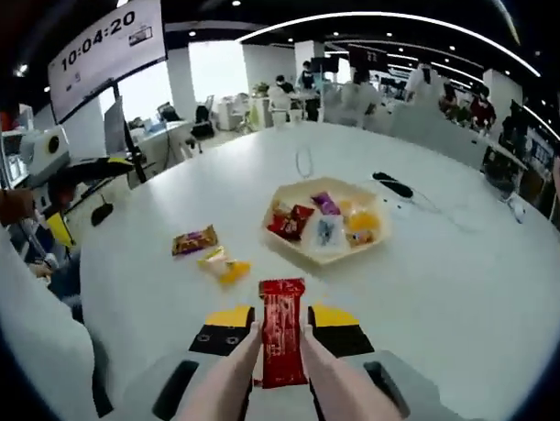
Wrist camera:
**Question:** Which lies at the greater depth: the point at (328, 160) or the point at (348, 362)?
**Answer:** The point at (328, 160) is further.

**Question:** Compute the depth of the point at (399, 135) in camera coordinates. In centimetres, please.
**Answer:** The point at (399, 135) sits about 77.5 cm away.

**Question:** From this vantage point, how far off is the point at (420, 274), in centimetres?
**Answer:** The camera is 22.2 cm from the point at (420, 274).

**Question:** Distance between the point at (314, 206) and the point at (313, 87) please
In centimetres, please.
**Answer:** Approximately 452.7 cm.

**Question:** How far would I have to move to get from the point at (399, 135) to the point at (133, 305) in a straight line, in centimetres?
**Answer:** I'd say 112.1 cm.

